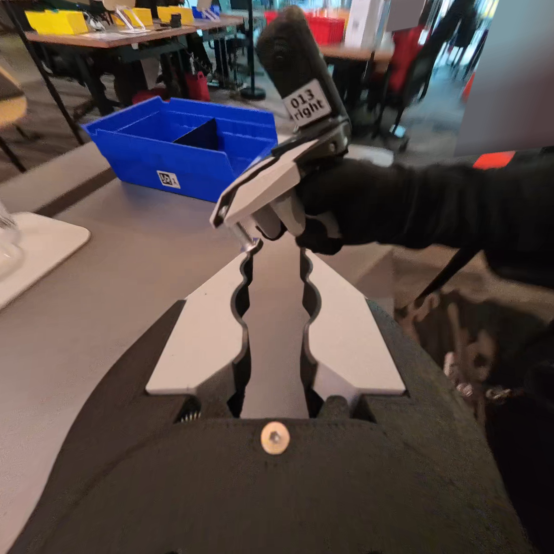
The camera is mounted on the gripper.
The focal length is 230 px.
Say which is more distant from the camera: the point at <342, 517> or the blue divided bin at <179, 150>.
the blue divided bin at <179, 150>

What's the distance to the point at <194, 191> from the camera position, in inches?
approximately 17.3 in

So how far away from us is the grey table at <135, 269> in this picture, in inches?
approximately 13.2 in

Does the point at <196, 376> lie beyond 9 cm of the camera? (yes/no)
no

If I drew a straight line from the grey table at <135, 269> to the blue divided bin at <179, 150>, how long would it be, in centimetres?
approximately 20.3 cm

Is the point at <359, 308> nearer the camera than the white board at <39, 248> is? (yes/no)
yes

